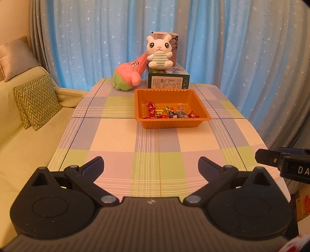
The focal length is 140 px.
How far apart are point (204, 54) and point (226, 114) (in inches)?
19.75

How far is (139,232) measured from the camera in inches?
1.61

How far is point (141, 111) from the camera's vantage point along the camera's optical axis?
57.0 cm

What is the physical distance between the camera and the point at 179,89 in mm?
632

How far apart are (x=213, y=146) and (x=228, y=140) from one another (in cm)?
8.1

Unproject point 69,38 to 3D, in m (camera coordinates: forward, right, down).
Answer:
(0.960, -0.723, -0.744)

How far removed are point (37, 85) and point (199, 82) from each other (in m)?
1.304

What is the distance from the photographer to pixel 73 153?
0.407 m

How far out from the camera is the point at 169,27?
0.801 metres

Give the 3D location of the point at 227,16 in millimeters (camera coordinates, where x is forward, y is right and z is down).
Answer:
(636, 479, -671)

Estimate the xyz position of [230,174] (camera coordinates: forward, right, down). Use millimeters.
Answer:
(78, 50, 33)

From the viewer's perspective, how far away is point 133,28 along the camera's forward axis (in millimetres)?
859

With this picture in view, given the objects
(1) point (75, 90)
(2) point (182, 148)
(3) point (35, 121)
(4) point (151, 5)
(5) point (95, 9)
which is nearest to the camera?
(2) point (182, 148)

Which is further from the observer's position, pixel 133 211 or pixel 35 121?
pixel 35 121

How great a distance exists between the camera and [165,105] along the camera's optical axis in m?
0.637

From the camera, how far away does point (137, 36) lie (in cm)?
88.6

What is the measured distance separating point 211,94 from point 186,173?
1.842ft

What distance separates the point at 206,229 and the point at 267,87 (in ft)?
4.026

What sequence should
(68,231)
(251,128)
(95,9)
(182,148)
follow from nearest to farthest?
(68,231), (182,148), (251,128), (95,9)

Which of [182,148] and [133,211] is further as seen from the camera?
[182,148]

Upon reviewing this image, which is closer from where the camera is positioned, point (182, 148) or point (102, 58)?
point (182, 148)

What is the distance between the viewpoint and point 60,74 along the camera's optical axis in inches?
47.26

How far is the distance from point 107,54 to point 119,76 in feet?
1.414
